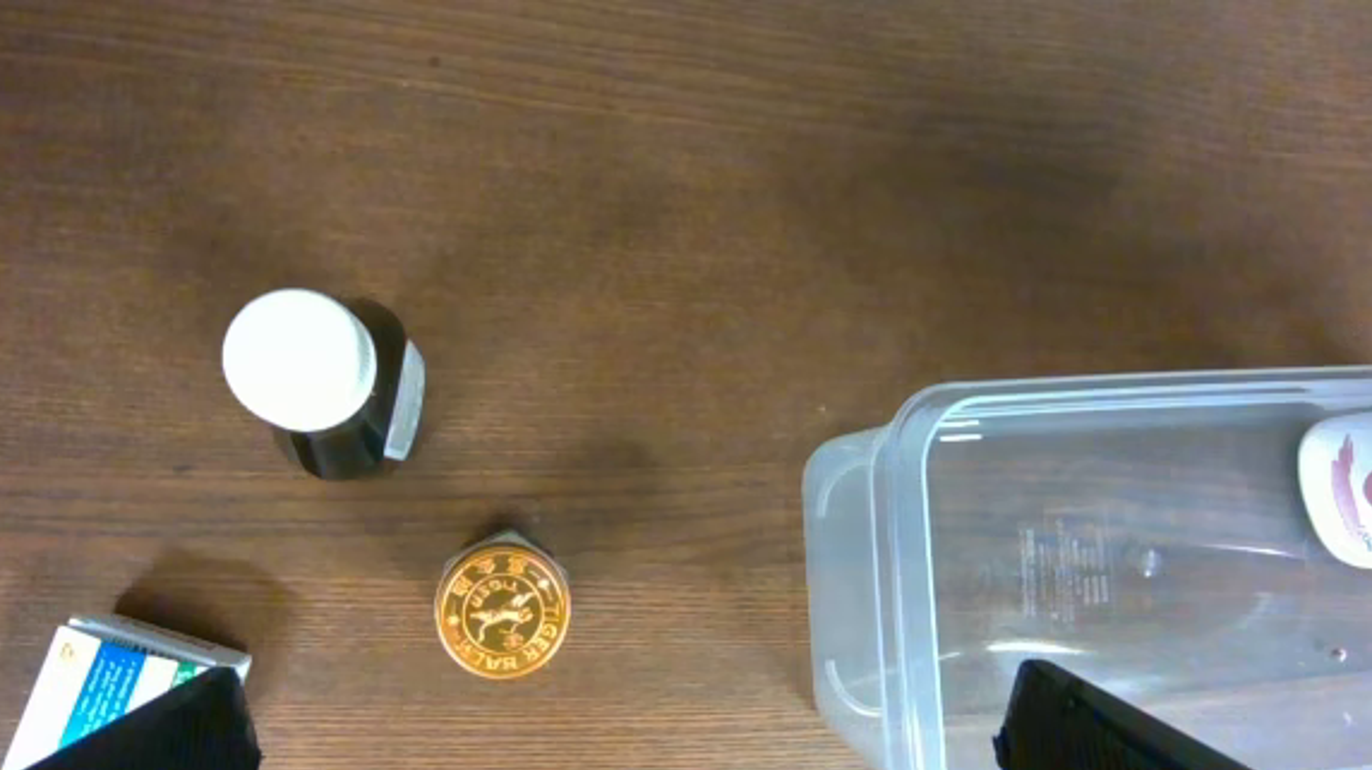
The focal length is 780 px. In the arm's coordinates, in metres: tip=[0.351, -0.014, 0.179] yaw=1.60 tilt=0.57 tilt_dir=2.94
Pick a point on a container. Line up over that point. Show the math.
Container: pixel (1061, 519)
Going straight down, the gripper lands at: (561, 592)
Error right in the image ≈ 0.207 m
Error up in the image ≈ 0.023 m
Image right, in the arm's axes = (cos(yaw), sin(yaw)) = (cos(1.60), sin(1.60)) = (-0.029, 1.000)
Image up, in the arm's axes = (-sin(yaw), cos(yaw)) = (-1.000, -0.029)
Move = error right × image right + error up × image up = 0.207 × (-0.029, 1.000) + 0.023 × (-1.000, -0.029) = (-0.029, 0.206) m
New position = tip + move = (0.351, -0.014) + (-0.029, 0.206) = (0.322, 0.192) m
Length of the move = √((-0.029)² + 0.206²) = 0.208 m
Lined up before moving (within 0.02 m)? 0.208 ≥ 0.02, so no
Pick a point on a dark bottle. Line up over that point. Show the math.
Dark bottle: pixel (322, 363)
Going straight down, the gripper lands at: (561, 592)
Error right in the image ≈ -0.056 m
Error up in the image ≈ 0.056 m
Image right, in the arm's axes = (cos(yaw), sin(yaw)) = (cos(1.60), sin(1.60)) = (-0.029, 1.000)
Image up, in the arm's axes = (-sin(yaw), cos(yaw)) = (-1.000, -0.029)
Move = error right × image right + error up × image up = -0.056 × (-0.029, 1.000) + 0.056 × (-1.000, -0.029) = (-0.054, -0.058) m
New position = tip + move = (0.351, -0.014) + (-0.054, -0.058) = (0.297, -0.072) m
Length of the move = √((-0.054)² + (-0.058)²) = 0.079 m
Lined up before moving (within 0.02 m)? 0.079 ≥ 0.02, so no
